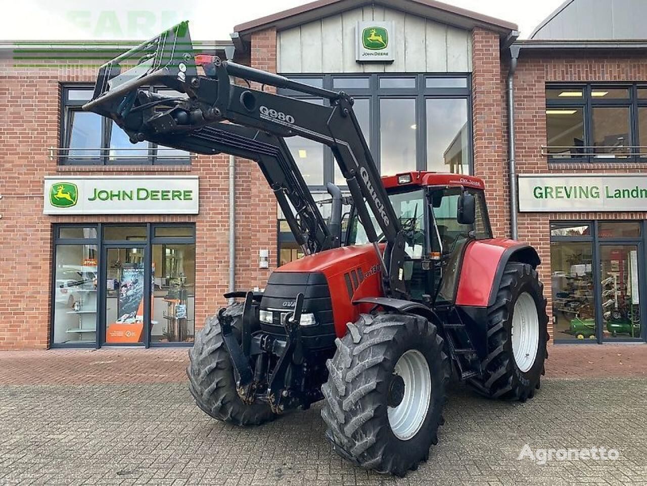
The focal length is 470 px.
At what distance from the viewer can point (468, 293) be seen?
5.00 meters

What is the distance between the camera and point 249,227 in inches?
362

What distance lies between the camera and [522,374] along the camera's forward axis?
5.29m

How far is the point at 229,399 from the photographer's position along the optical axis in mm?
4395

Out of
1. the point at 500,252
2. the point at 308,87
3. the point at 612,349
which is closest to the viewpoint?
the point at 308,87

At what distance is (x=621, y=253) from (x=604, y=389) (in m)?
4.53

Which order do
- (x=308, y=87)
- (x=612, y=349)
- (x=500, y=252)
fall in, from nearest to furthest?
(x=308, y=87), (x=500, y=252), (x=612, y=349)

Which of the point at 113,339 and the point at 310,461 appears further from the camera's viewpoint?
the point at 113,339

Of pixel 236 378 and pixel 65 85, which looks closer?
pixel 236 378

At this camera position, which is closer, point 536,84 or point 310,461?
point 310,461

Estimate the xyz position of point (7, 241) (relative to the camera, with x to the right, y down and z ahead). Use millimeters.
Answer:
(-6112, -24, 9086)

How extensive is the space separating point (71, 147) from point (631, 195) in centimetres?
1107

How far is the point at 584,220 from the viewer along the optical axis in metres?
9.23

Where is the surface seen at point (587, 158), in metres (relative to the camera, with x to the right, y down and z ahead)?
(5.31, -1.70, 9.45)

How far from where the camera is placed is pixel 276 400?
381 cm

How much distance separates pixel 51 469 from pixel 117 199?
612 centimetres

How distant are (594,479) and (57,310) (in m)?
9.35

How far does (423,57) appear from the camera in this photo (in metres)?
9.08

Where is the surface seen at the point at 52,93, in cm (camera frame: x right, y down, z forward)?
(-537, -295, 930)

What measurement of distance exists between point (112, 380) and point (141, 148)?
187 inches

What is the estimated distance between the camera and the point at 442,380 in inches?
157

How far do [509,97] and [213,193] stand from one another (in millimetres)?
6074

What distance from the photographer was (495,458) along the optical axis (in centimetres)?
389
